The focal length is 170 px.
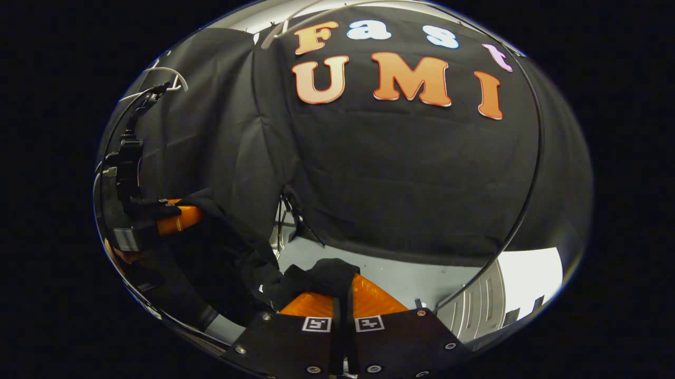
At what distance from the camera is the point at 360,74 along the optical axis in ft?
2.144

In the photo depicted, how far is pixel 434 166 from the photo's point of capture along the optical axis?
705 millimetres

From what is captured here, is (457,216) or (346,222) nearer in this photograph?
(457,216)

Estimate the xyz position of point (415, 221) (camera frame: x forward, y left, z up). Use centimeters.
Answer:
(83.4, -41.7, -17.5)

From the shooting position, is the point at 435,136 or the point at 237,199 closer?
the point at 435,136

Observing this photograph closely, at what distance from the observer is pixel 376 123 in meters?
0.739

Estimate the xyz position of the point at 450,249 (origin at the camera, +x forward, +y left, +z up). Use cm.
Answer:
(79.8, -67.2, -38.4)

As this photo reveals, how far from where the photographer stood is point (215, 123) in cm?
70.0

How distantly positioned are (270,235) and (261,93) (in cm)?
105.0

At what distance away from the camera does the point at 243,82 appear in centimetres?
69.7

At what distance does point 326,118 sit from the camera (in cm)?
82.5

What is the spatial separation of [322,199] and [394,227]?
1.522 feet

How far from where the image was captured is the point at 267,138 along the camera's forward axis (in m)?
0.934

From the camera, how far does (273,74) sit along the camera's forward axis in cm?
75.1

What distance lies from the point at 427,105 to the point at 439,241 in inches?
32.46

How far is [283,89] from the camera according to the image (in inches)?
32.82

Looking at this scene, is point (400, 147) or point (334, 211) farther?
point (334, 211)

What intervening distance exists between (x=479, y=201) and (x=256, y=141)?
1.320 metres

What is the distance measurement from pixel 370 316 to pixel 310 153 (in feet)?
3.132

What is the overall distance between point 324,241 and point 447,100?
115.3 cm

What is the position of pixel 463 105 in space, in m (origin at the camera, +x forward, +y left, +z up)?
(0.526, -0.594, 0.475)
